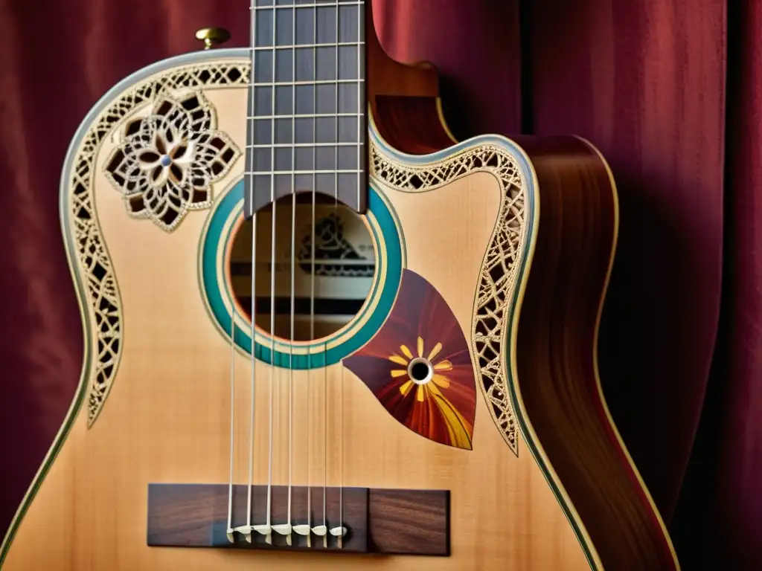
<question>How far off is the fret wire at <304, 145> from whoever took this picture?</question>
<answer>75.2 cm or so.</answer>
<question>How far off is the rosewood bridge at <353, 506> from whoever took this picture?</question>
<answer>71.9 cm or so.</answer>
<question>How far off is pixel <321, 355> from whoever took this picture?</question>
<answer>73.8 cm or so.</answer>
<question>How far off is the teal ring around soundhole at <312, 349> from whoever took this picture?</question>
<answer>73.9 cm or so.</answer>
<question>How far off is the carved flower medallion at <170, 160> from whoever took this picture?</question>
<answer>77.3 cm or so.</answer>
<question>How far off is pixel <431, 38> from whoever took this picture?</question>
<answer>88.0 cm or so.</answer>
